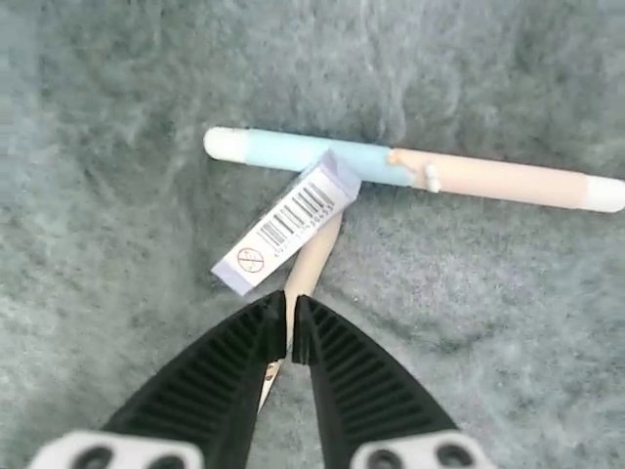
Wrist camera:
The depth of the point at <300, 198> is 14.0 cm.
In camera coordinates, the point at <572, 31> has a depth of 13.8 cm.
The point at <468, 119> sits 14.8 cm from the camera.
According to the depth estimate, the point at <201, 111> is 15.5 cm from the camera.
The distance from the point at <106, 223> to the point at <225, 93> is 6.9 cm.
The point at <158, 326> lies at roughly 18.4 cm from the camera.
